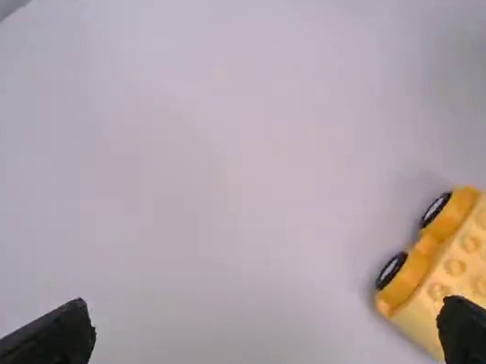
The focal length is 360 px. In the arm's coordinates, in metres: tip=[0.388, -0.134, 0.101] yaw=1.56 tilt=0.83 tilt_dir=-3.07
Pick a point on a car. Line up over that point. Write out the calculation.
Car: pixel (478, 257)
Spot straight below the gripper: (287, 323)
Offset right in the image ≈ 0.102 m
Offset up in the image ≈ 0.030 m
Image right, in the arm's axes = (cos(yaw), sin(yaw)) = (cos(1.56), sin(1.56)) = (0.011, 1.000)
Image up, in the arm's axes = (-sin(yaw), cos(yaw)) = (-1.000, 0.011)
Move = offset right × image right + offset up × image up = 0.102 × (0.011, 1.000) + 0.030 × (-1.000, 0.011) = (-0.029, 0.102) m
New position = tip + move = (0.388, -0.134) + (-0.029, 0.102) = (0.359, -0.032) m
Length of the move = √((-0.029)² + 0.102²) = 0.106 m
Lined up before moving (within 0.02 m)? 0.106 ≥ 0.02, so no
